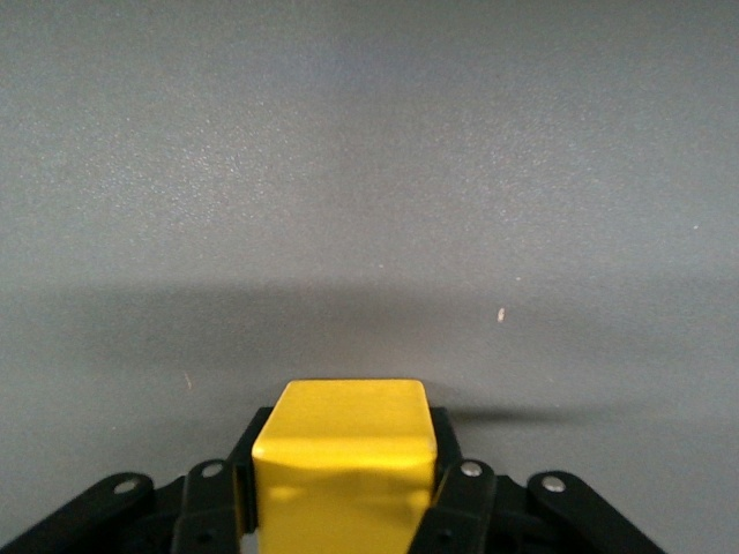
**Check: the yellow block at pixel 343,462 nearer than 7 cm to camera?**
no

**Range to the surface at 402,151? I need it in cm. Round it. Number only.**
16

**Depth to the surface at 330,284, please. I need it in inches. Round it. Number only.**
6

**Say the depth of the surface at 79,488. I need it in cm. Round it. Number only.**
18

